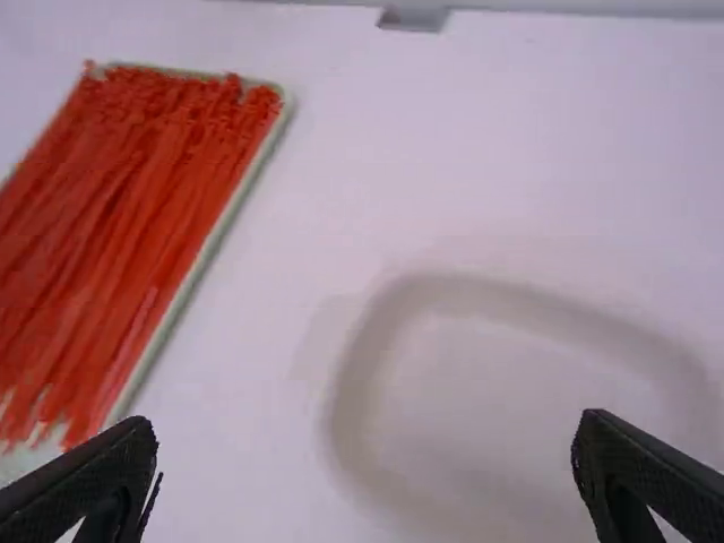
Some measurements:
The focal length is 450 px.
The left-right offset of the pale green tray near (x=199, y=268) with respect to the end effector is 127 mm to the left.
Along the tool axis, the pale green tray near (x=199, y=268) sits beyond the tool tip by 235 mm.
